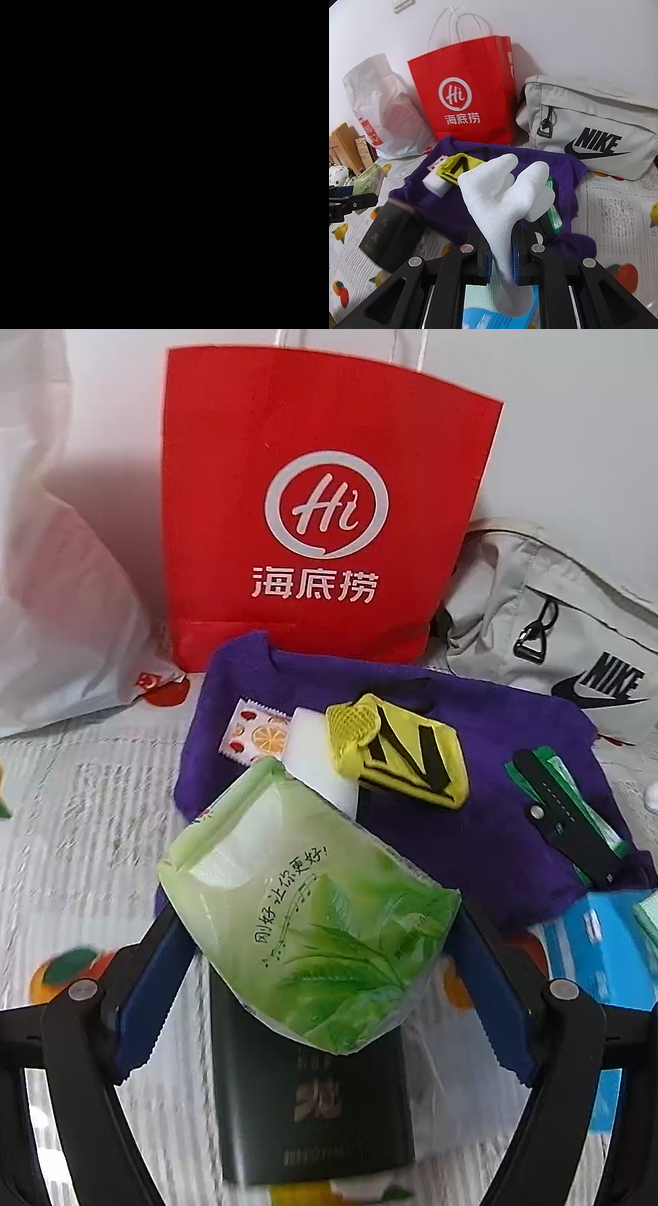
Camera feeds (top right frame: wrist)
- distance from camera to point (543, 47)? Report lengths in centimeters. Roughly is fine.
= 33
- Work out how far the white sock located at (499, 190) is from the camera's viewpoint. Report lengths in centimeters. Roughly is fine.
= 11
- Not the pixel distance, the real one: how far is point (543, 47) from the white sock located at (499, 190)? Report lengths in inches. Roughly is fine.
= 16
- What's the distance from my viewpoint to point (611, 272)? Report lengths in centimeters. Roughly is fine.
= 16
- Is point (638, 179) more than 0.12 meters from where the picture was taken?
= yes
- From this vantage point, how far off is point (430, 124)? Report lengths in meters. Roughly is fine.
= 0.44
